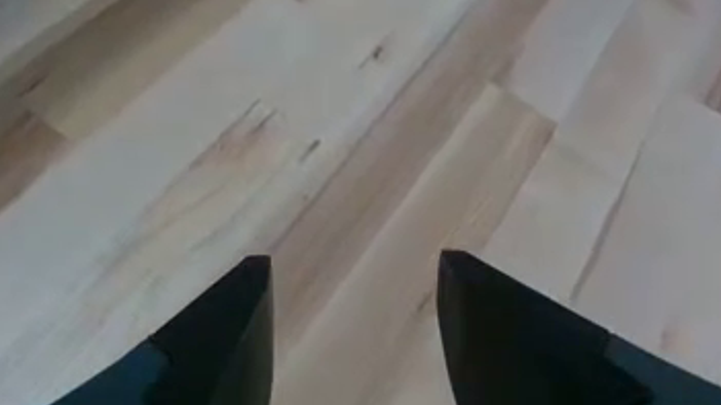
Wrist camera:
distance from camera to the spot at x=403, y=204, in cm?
About 32.3 centimetres.

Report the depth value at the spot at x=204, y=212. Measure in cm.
About 29.3 centimetres.

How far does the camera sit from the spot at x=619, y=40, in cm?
About 42.7 centimetres.

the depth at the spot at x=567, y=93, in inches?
About 15.4 inches.

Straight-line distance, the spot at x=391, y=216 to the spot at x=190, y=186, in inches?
About 3.7 inches.

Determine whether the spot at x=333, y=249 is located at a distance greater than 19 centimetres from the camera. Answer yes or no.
Yes.

